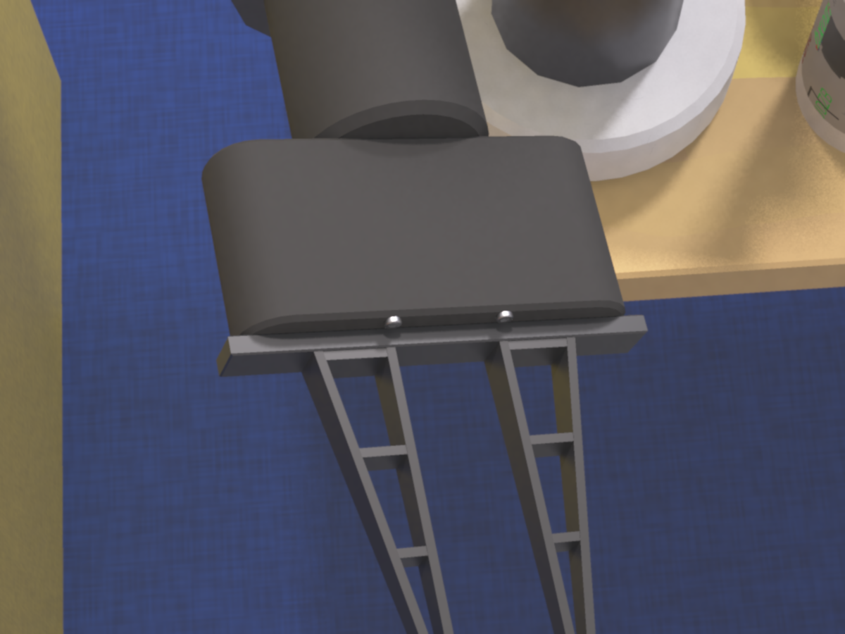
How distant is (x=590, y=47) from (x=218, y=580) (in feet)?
2.911

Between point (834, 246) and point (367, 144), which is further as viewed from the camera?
point (834, 246)

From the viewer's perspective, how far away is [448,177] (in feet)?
1.847

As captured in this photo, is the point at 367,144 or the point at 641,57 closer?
the point at 367,144

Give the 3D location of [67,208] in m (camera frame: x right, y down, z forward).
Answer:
(-0.307, -0.093, 1.672)

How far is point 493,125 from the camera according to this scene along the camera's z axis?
0.788 metres

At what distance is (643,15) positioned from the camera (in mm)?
744

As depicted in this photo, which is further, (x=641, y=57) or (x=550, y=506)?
(x=550, y=506)

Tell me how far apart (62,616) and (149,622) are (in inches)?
2.73

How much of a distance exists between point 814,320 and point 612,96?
0.887m

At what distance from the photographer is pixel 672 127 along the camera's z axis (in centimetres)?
78.5

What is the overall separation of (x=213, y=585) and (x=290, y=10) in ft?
3.380

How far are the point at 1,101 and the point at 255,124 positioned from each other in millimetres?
315

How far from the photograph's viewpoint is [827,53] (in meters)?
0.772

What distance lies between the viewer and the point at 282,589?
1552 millimetres

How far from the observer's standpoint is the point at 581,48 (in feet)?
2.491

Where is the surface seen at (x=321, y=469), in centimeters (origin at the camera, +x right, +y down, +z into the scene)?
(-8.3, 12.5, 158.7)

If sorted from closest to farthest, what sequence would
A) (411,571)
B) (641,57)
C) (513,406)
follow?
(513,406) < (641,57) < (411,571)

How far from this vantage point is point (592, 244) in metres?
0.569

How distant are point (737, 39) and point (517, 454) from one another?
0.314 metres

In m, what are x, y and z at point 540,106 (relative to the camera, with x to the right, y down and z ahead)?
(0.048, -0.086, 0.786)

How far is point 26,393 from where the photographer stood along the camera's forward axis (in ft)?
4.762

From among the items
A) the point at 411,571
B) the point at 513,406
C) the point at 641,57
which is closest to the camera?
the point at 513,406
